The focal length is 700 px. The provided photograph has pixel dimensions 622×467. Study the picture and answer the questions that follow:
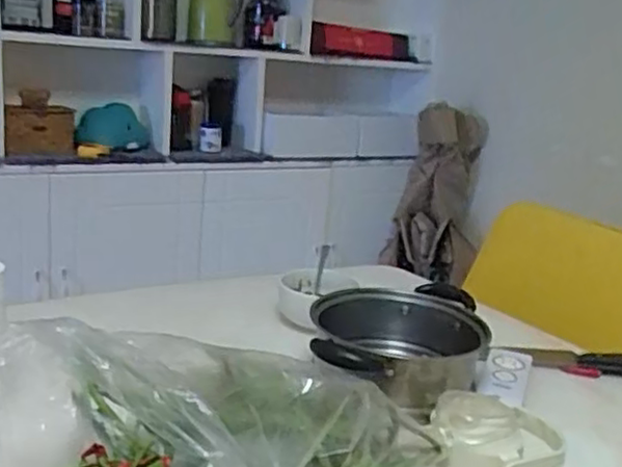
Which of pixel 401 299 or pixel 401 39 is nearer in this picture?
pixel 401 299

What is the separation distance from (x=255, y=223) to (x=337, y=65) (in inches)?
19.35

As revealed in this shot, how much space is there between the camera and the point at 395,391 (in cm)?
70.5

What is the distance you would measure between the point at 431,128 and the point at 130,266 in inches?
35.68

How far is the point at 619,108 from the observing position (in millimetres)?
1720

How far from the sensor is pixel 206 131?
5.990 ft

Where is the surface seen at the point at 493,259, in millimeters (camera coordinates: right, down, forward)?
(294, 42, 1133)

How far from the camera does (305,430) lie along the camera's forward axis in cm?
54.4

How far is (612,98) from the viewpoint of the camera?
1735 millimetres

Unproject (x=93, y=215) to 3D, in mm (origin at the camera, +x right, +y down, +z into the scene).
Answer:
(-524, -43, 1699)

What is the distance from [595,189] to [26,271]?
1386mm

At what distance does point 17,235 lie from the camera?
61.93 inches

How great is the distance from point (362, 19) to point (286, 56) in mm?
260

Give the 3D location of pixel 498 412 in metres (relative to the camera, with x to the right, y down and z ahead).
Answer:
(0.173, 0.165, 0.649)

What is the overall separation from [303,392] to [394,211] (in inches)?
61.94

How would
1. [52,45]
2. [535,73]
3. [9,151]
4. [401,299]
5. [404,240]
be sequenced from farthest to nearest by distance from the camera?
[404,240] > [535,73] > [9,151] > [52,45] > [401,299]

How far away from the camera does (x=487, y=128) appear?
1.983 metres

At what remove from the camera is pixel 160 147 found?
1859mm

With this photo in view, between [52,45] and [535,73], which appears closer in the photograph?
[52,45]

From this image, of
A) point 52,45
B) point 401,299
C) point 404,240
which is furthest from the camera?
point 404,240

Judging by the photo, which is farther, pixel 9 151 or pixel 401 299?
pixel 9 151

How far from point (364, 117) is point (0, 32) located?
39.08 inches

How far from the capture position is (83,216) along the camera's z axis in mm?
1693
